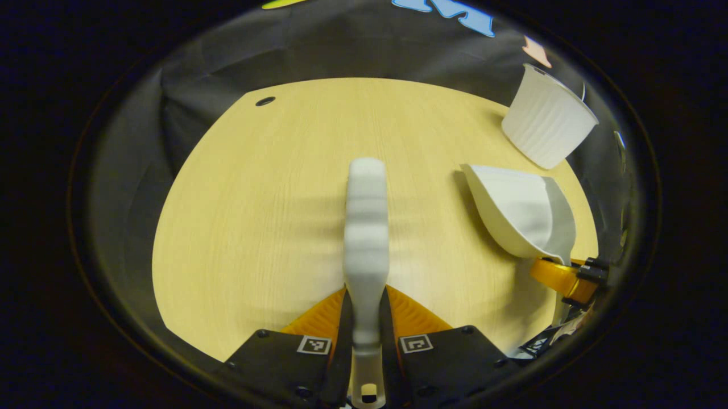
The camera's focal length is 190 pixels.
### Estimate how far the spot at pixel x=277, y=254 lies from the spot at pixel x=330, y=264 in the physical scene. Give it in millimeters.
60 mm

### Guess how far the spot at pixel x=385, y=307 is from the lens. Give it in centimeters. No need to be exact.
11 cm

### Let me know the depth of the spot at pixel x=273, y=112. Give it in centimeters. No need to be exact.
30 cm

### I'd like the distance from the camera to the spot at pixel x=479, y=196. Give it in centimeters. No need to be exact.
18 cm

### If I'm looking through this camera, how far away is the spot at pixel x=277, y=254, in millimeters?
175 mm

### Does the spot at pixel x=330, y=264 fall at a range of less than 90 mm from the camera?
No

